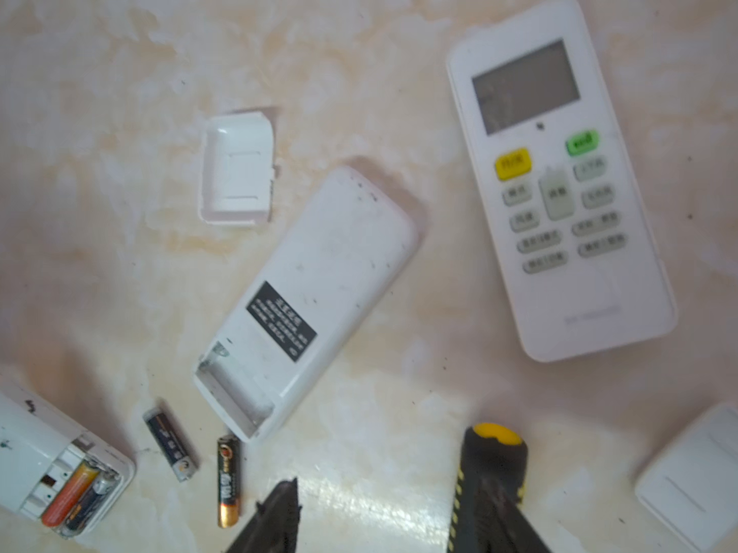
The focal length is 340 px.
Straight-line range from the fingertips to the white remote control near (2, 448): 21.7 cm.
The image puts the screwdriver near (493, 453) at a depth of 12.8 cm.
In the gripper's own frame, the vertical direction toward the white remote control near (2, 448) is down.
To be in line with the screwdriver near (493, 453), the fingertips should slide 4.3 cm right.
